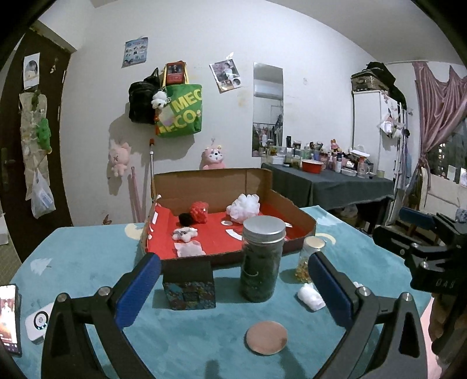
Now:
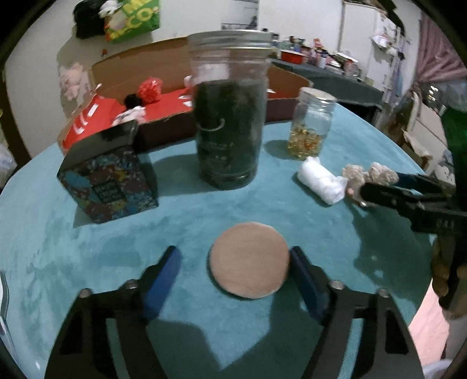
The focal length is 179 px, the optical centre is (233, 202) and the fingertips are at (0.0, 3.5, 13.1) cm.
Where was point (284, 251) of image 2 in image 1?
[283, 334]
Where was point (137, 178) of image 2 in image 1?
[210, 293]
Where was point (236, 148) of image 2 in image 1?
[263, 284]
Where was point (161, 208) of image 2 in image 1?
[217, 309]
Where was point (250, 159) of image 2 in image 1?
[270, 288]
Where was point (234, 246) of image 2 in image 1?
[259, 331]
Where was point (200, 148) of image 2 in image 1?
[243, 281]
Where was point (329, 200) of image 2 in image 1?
[314, 308]
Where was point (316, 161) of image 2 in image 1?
[310, 286]
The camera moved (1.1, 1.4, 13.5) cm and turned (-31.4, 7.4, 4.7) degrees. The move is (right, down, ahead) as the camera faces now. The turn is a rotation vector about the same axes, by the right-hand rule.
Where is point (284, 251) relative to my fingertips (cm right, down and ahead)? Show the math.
Same point in image 1: (283, 334)
Lens distortion: too large to triangulate
Estimated depth ≈ 11.3 cm
Right of the camera ≈ 3.4 cm
Down from the camera ≈ 3.3 cm
From the fingertips = (right, down, depth) - fingertips = (3.4, 3.3, 11.3) - (0.0, 3.5, 13.1) = (3.4, -0.2, -1.8) cm
Would closing now pinch that exact spot? maybe
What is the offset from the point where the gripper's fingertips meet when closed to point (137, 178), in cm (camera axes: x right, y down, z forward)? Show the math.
Same point in image 1: (210, 293)
Lens distortion: too large to triangulate
Estimated depth ≈ 11.4 cm
Right of the camera ≈ -6.8 cm
Down from the camera ≈ -1.7 cm
From the fingertips = (right, down, depth) - fingertips = (-6.8, -1.7, 11.4) - (0.0, 3.5, 13.1) = (-6.8, -5.2, -1.7) cm
Would closing now pinch that exact spot? no
